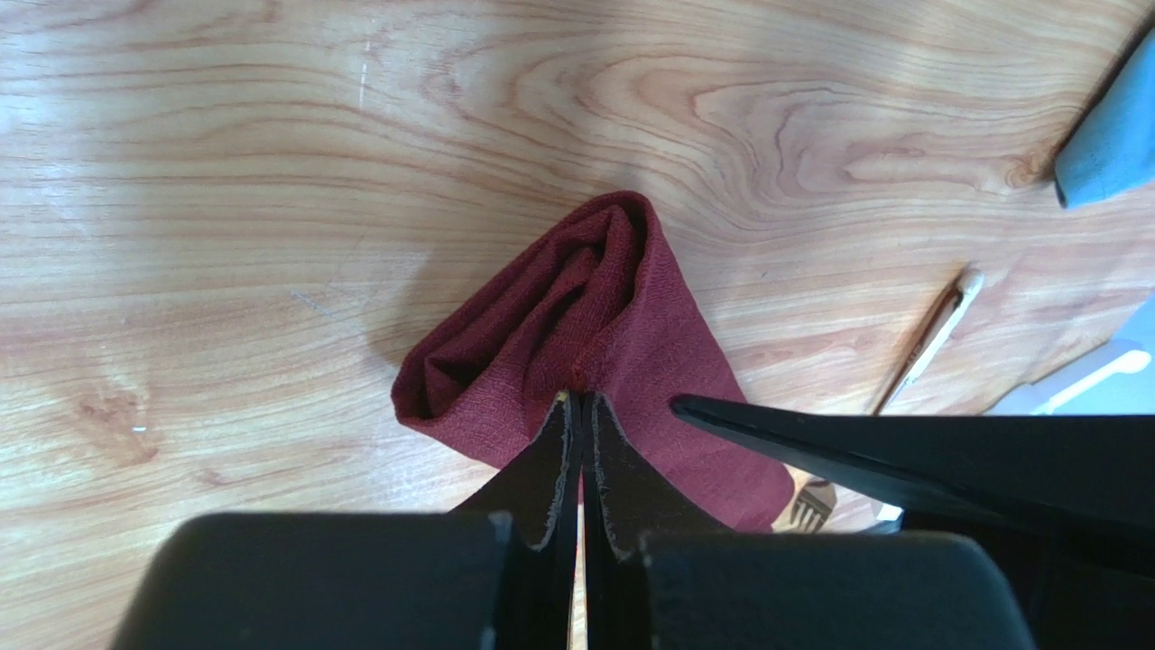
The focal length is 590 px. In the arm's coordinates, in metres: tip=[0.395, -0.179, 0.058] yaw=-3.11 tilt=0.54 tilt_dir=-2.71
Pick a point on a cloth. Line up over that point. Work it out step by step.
Cloth: at (583, 321)
Going straight down, the gripper lands at: (550, 361)
Offset right in the image ≈ 0.012 m
Offset up in the image ≈ 0.007 m
Image right, in the arm's axes = (cos(yaw), sin(yaw)) = (cos(-3.11), sin(-3.11)) = (-1.000, -0.032)
Image up, in the arm's axes = (-sin(yaw), cos(yaw)) = (0.032, -1.000)
Move = offset right × image right + offset up × image up = 0.012 × (-1.000, -0.032) + 0.007 × (0.032, -1.000) = (-0.012, -0.007) m
Goal = tip + move = (0.395, -0.179) + (-0.012, -0.007) = (0.383, -0.186) m
Length of the move = √((-0.012)² + (-0.007)²) = 0.014 m
Lined up before moving (within 0.02 m)? 0.014 < 0.02, so yes
